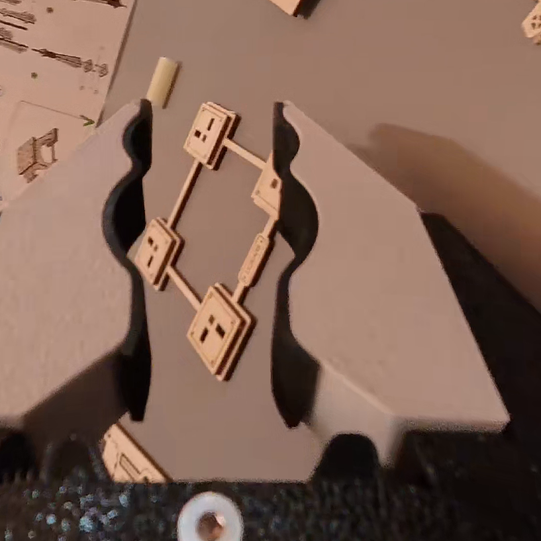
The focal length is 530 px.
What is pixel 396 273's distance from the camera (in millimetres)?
88

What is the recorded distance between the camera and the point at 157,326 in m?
0.236

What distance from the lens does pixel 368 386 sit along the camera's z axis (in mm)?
73

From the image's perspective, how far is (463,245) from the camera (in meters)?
0.093

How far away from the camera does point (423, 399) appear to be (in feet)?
0.238

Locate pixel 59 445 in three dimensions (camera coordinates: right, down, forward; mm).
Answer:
(-24, 19, 63)

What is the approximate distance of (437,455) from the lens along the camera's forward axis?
6.8cm

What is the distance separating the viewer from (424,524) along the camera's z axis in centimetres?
5.8

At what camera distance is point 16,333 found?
73 millimetres

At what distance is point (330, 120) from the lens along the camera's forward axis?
0.176m
